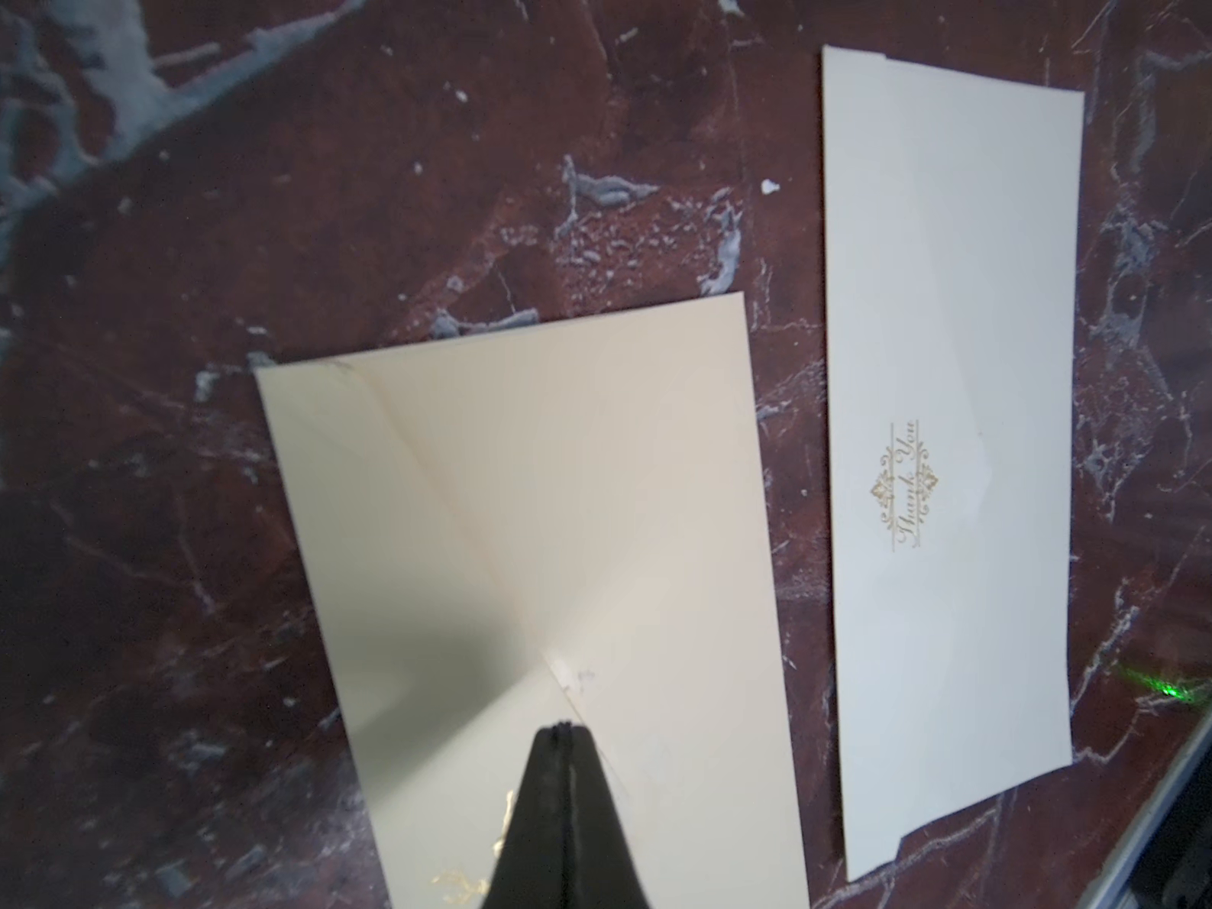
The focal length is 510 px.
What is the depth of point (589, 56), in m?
0.11
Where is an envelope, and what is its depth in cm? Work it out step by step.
Pixel: (951, 154)
Edges: (952, 72), (952, 811)
Size in the image = 811 - 72 = 739 px
True size ≈ 22.1 cm
Depth = focal length * true size / size in the image = 510 * 22.1 / 739 = 15.3 cm
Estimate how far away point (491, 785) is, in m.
0.12
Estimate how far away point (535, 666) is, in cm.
11.8
